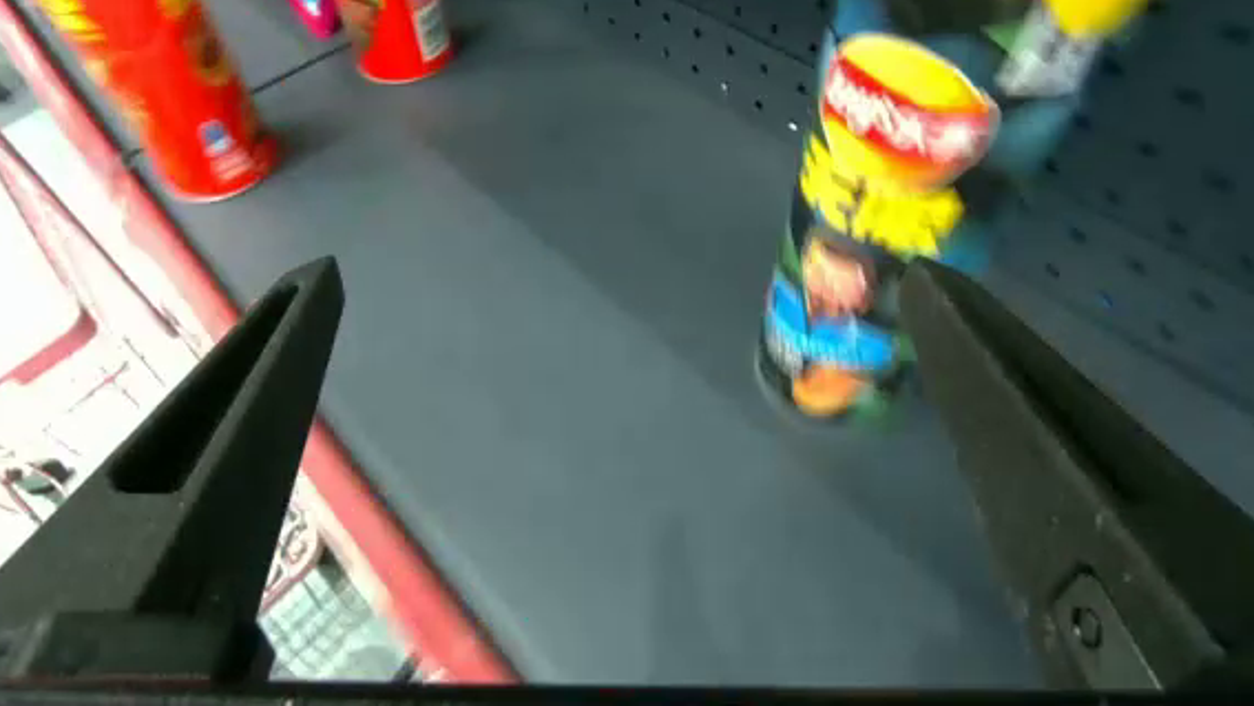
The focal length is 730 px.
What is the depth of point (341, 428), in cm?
33.1
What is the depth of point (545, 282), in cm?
37.9
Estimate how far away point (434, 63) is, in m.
0.481
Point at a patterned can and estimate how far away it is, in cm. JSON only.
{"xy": [978, 9], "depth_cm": 16.3}
